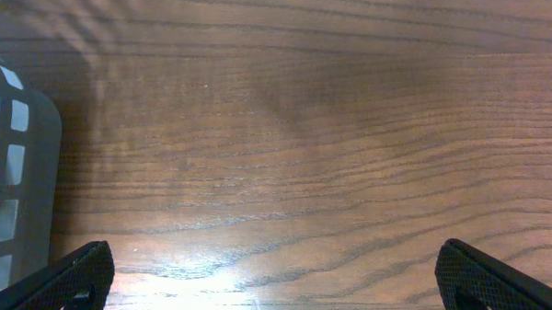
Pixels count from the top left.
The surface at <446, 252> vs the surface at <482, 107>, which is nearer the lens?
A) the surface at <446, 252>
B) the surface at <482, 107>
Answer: A)
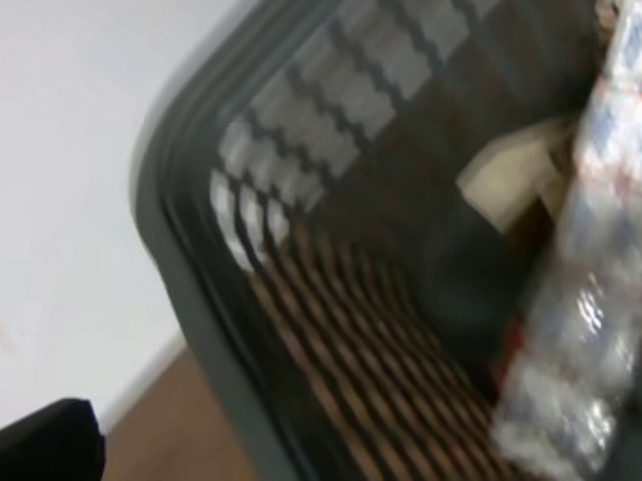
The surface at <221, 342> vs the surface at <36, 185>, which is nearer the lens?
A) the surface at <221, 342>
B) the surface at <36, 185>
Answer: A)
